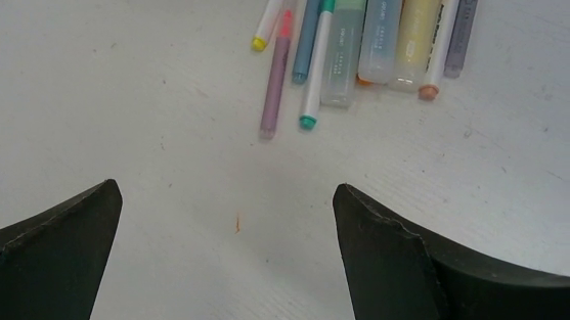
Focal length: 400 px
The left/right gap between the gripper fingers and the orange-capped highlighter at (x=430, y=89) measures 13.5 cm right.
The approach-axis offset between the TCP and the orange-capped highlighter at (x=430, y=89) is 12.6 cm.
